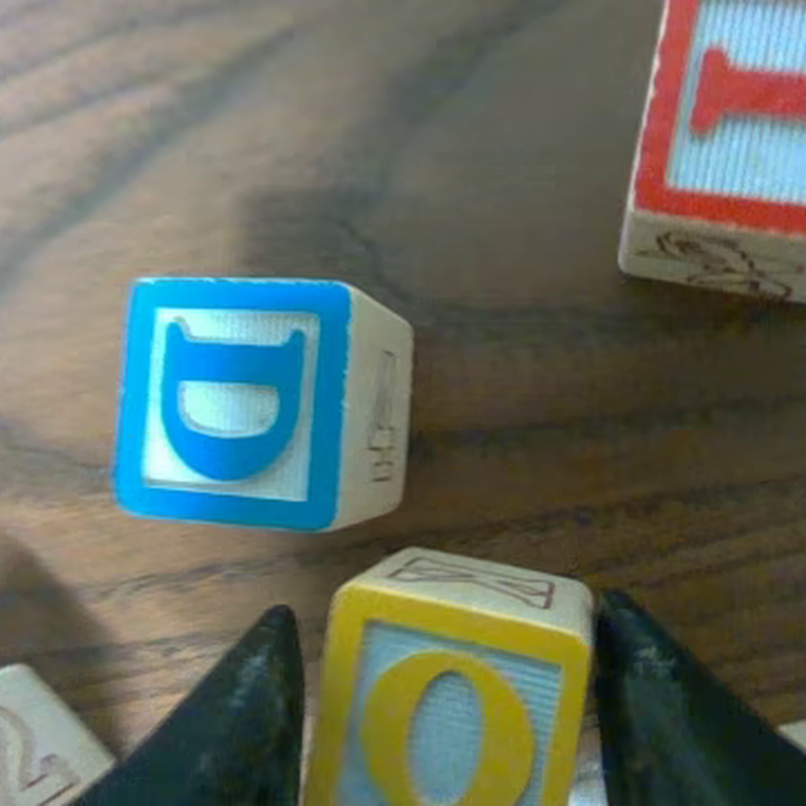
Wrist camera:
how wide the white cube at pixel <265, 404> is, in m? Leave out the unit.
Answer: 0.040
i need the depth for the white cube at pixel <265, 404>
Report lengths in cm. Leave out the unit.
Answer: 8.8
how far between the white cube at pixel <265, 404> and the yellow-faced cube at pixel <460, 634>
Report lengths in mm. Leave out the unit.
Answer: 35
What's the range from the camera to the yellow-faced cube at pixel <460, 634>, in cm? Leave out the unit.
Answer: 7.7
